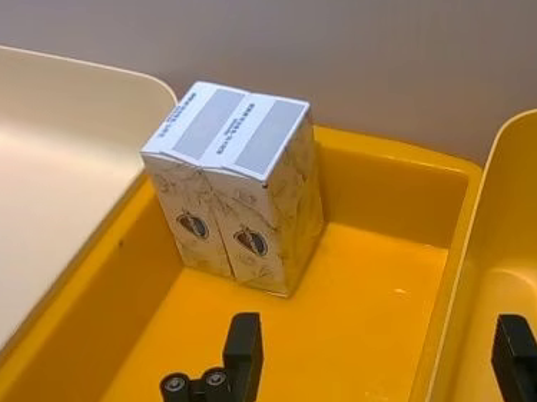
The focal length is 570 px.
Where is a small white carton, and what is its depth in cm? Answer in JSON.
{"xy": [232, 156], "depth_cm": 27.0}
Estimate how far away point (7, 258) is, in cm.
36.7
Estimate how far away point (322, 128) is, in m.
0.337
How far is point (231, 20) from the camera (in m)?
0.309
